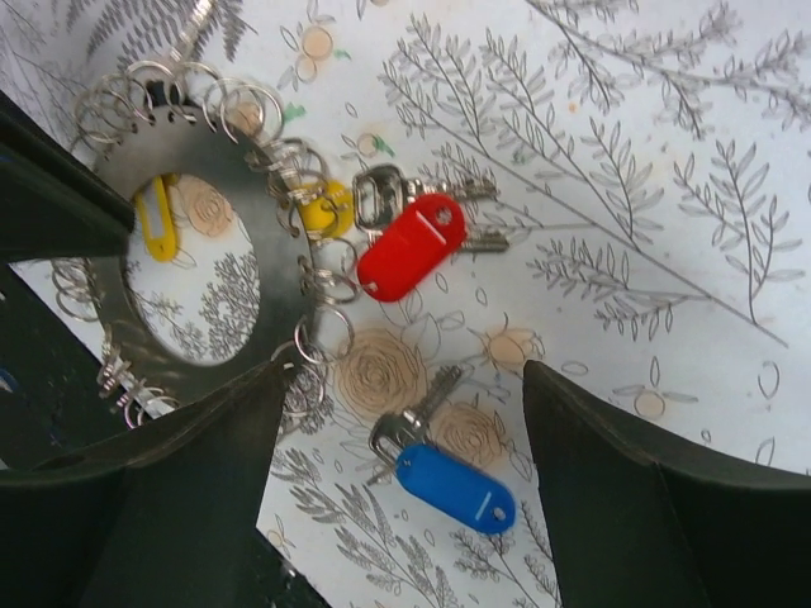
Prompt: If fog creeps into the image from the top edge, which of the blue key located at column 440, row 480 or the red key located at column 426, row 233 is swallowed first?
Response: the red key

Prompt: Sorting the red key located at column 426, row 233 and the yellow tag located at column 153, row 199 by pixel x in ascending order, which comes first, the red key located at column 426, row 233 or the yellow tag located at column 153, row 199?
Response: the yellow tag

Prompt: If we keep only the pixel columns to the left of the blue key located at column 440, row 480's center, is the yellow tag located at column 153, row 199's center kept?
Response: yes

